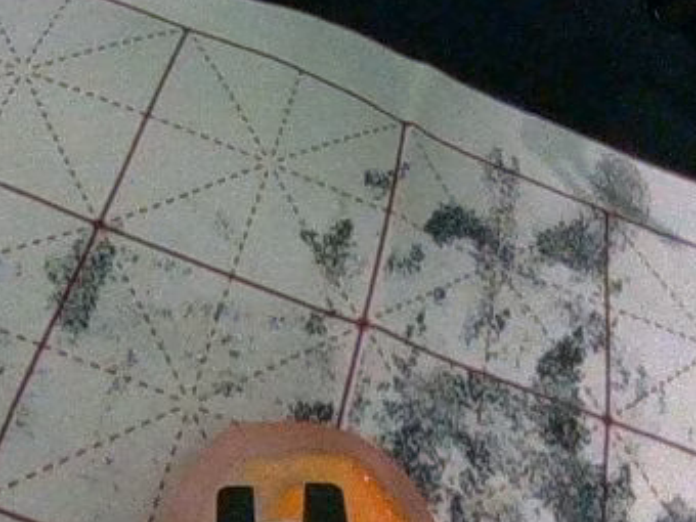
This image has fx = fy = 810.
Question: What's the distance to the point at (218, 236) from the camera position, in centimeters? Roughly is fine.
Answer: 29 centimeters

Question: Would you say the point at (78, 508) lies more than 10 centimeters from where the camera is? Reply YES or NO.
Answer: YES

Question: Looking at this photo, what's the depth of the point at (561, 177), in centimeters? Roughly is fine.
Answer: 37 centimeters

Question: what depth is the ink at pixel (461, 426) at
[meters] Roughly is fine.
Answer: 0.29 meters

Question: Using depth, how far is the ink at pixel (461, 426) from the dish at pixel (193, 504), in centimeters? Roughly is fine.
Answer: 10 centimeters

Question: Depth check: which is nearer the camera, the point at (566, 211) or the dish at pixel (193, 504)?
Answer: the dish at pixel (193, 504)

